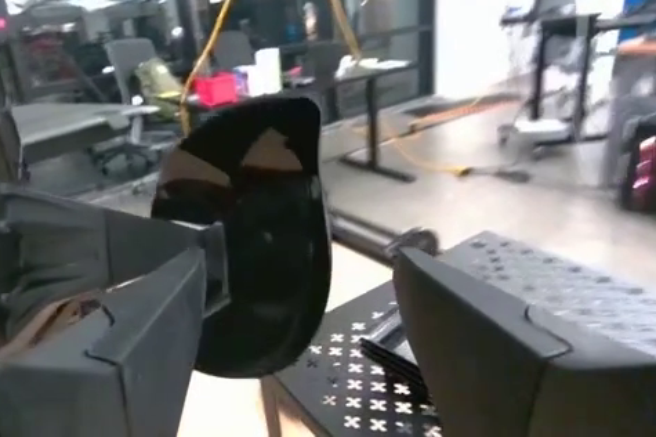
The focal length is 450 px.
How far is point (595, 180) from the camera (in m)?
2.746
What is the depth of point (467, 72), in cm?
471.3
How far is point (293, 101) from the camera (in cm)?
13.4
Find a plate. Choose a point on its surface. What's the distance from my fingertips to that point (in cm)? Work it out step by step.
Where the fingertips would meet: pixel (307, 264), depth ≈ 10.9 cm
Plate: pixel (254, 233), depth ≈ 15.3 cm
Ahead = object depth − fingertip depth = 15.3 − 10.9 = 4.4 cm
Right of the fingertips ≈ -1.4 cm
Down from the fingertips ≈ -0.3 cm
Straight-line distance = √(ahead² + right² + down²) = √(4.4² + (-1.4)² + (-0.3)²) = 4.6 cm
